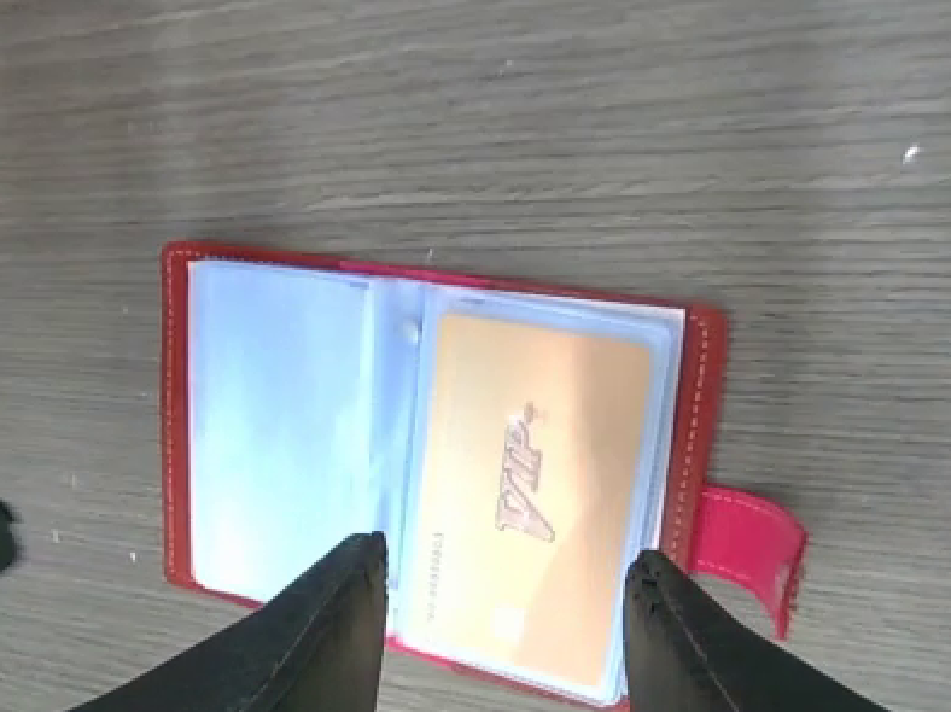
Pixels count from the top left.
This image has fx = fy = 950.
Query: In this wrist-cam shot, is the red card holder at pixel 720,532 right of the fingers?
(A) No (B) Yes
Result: B
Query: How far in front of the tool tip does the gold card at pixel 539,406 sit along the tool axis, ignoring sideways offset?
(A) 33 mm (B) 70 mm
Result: B
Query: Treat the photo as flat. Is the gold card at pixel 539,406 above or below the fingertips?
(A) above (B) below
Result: A
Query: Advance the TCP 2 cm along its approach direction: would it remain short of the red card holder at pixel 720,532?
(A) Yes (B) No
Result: A
